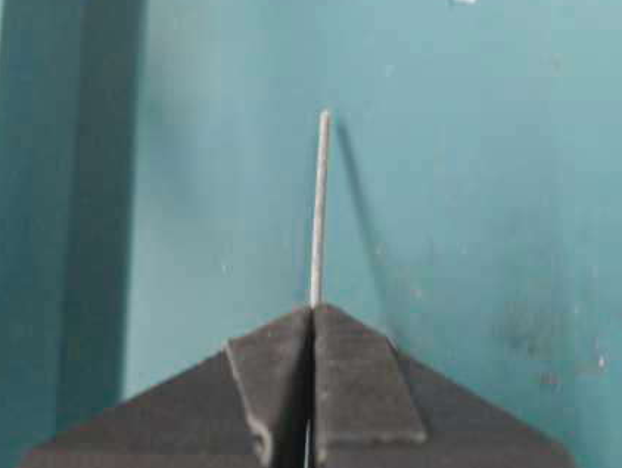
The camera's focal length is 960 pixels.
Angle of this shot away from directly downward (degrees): 19
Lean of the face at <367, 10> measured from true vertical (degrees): 90
